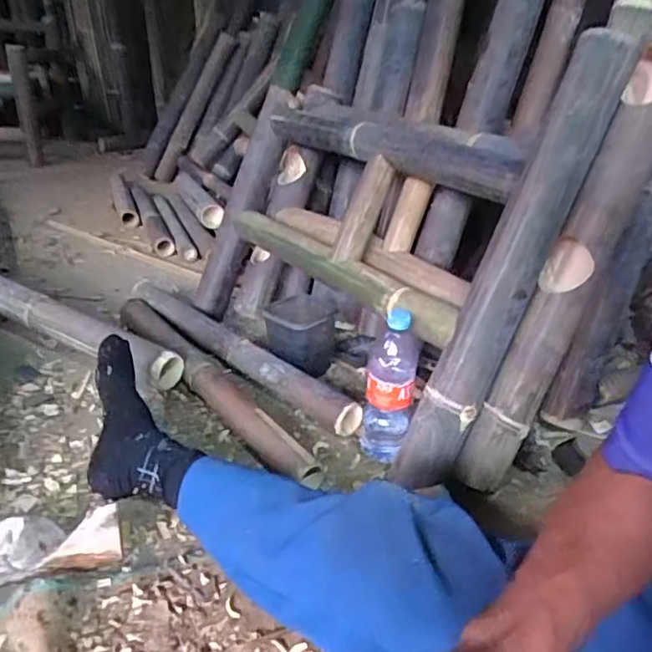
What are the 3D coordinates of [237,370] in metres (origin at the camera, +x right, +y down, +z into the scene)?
(-0.159, 0.081, 1.061)

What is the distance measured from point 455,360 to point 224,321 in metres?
0.62

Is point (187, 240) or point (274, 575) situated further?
point (187, 240)

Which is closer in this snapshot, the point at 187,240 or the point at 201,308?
the point at 201,308

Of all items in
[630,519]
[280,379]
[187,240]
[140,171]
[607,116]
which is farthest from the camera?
[140,171]

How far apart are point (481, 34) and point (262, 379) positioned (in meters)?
0.83

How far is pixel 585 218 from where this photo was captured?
2.390ft

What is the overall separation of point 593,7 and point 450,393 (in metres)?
0.70

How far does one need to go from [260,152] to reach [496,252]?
621 millimetres

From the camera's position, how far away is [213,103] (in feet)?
6.91

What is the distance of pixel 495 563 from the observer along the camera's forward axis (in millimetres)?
498

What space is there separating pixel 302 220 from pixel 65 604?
76.4cm

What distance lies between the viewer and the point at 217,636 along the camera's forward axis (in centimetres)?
61.6

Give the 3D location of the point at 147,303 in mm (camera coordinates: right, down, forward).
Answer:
(-364, -45, 1197)

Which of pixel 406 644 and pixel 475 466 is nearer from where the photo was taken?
pixel 406 644

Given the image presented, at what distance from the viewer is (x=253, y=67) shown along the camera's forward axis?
219.3cm

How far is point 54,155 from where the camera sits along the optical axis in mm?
2604

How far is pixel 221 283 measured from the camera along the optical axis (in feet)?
3.90

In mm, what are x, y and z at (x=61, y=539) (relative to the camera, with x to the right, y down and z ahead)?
(-312, 252, 693)

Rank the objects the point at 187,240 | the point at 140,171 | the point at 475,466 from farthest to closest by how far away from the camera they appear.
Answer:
the point at 140,171 → the point at 187,240 → the point at 475,466

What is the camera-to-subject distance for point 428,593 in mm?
513

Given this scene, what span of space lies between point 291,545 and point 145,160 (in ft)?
7.01

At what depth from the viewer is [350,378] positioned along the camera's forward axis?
1.08 m
